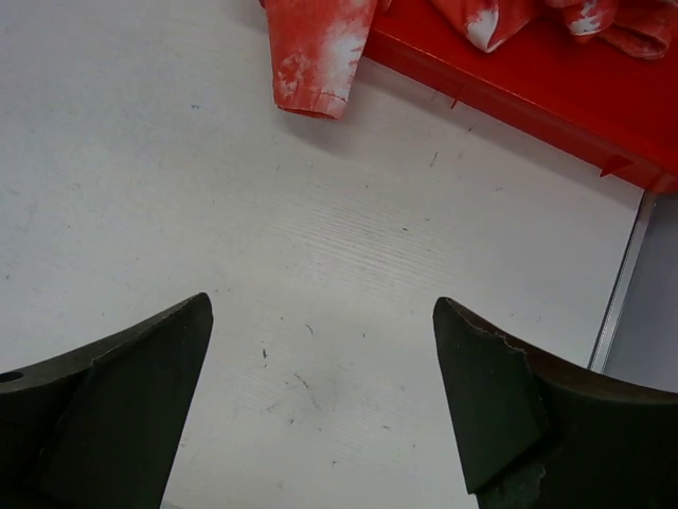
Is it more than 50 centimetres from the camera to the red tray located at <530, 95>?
no

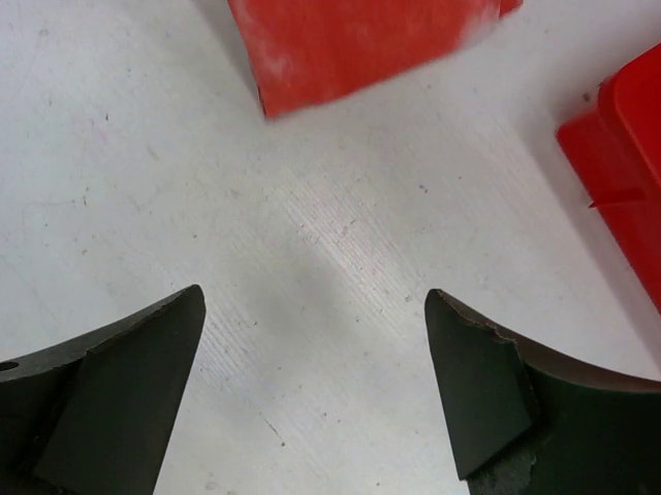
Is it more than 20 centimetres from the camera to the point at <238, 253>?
yes

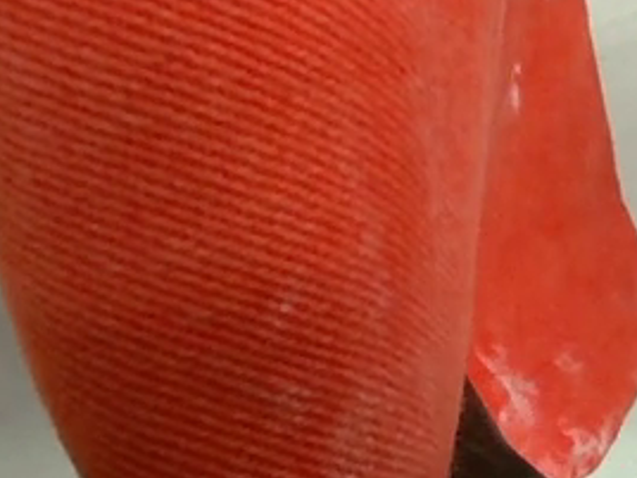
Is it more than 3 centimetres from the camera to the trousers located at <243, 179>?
yes

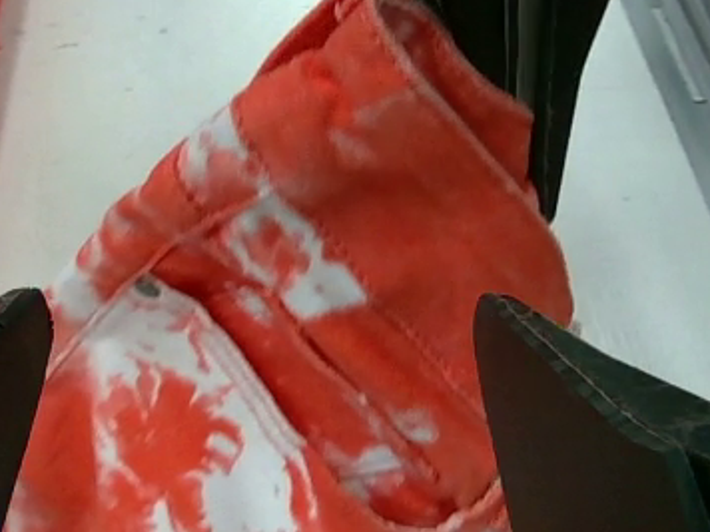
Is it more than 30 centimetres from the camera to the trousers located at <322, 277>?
no

